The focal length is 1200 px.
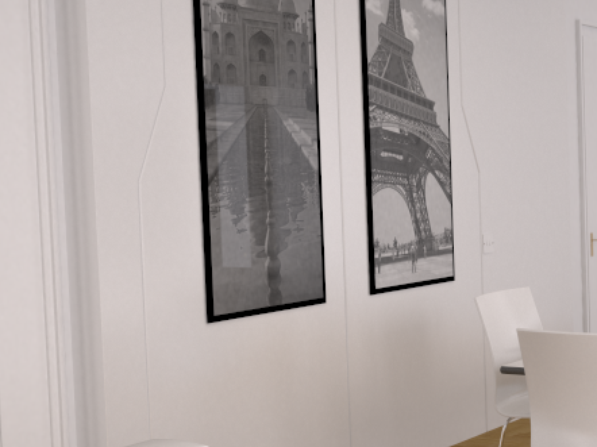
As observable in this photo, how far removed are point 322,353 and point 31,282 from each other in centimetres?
155

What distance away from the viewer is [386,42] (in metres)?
5.83

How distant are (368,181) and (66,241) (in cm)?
172

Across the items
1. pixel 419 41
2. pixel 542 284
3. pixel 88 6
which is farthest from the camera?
pixel 542 284

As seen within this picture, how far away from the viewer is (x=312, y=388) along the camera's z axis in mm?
5367

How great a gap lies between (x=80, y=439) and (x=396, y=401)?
1.91m

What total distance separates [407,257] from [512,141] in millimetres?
1326

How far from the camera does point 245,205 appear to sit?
4.99 m

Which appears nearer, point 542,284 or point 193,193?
point 193,193

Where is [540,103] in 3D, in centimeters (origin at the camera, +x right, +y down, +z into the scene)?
(147, -73, 716)

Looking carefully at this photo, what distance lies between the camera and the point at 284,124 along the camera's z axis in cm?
520

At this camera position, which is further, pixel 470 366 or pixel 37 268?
pixel 470 366

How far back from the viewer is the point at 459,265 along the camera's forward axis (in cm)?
639

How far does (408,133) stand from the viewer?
5974mm

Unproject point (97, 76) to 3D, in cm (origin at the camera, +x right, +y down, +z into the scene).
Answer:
(-72, -53, 439)

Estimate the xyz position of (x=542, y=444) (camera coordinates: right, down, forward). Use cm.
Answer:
(81, 73, 390)

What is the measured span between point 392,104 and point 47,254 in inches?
83.2

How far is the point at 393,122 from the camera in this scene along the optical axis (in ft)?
19.2

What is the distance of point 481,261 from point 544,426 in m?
2.74

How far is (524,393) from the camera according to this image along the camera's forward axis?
505 cm

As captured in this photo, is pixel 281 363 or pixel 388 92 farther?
pixel 388 92

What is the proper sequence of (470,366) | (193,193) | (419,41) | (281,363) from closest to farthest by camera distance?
(193,193)
(281,363)
(419,41)
(470,366)

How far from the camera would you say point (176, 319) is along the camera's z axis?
4692 millimetres
